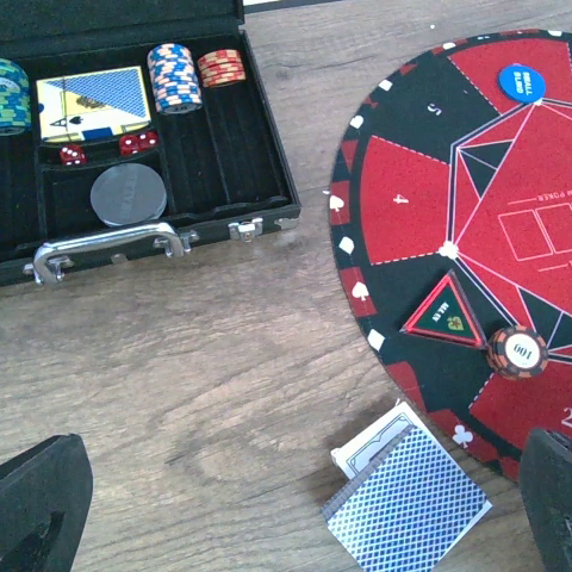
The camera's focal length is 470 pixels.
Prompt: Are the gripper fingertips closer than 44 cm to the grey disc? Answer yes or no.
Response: yes

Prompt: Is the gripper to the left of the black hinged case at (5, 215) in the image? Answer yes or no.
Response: no

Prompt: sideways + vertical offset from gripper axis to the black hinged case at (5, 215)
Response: left 24.2 cm, then down 3.1 cm

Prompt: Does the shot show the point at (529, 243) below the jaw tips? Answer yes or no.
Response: no

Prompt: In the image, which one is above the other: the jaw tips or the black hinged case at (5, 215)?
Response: the black hinged case at (5, 215)

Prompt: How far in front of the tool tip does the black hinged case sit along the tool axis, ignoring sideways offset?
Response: 29.4 cm

